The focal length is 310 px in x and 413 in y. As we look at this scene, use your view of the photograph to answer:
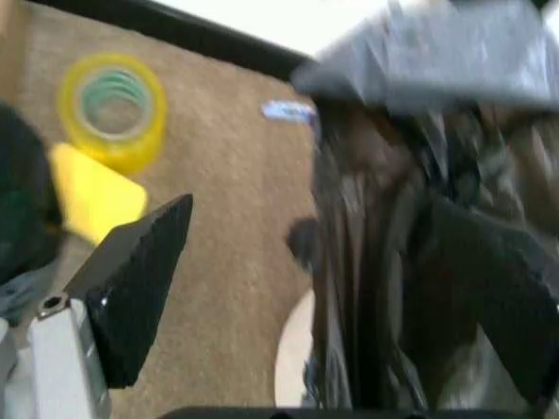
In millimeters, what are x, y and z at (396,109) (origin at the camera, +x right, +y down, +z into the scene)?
(77, -49, 199)

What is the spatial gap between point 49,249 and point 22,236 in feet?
0.133

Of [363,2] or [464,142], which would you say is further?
[363,2]

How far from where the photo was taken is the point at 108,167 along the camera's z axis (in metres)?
0.378

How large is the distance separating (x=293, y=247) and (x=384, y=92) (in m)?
0.286

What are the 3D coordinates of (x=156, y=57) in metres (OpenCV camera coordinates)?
(-0.188, -0.176, 0.471)

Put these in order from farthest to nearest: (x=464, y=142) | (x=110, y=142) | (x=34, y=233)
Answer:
(x=110, y=142), (x=34, y=233), (x=464, y=142)

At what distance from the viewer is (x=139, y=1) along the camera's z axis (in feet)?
1.432

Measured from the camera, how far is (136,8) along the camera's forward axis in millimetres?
442

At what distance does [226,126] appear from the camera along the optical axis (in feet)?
1.574

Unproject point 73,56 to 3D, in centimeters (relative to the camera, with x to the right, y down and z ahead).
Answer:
(-28.7, -16.0, 42.6)

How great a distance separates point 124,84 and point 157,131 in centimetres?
6.7

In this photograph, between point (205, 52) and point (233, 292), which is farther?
point (205, 52)

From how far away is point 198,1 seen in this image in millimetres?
443

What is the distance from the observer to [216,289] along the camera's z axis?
403mm

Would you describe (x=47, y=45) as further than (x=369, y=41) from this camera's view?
Yes

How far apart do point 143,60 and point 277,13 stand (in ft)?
0.687

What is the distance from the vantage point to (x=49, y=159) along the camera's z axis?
0.993 feet

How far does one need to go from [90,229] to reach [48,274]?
5.1 centimetres

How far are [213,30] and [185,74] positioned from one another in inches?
2.64

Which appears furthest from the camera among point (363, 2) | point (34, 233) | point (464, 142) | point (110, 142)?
point (363, 2)

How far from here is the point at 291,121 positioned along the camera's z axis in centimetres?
52.7

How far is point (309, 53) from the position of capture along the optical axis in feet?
1.699
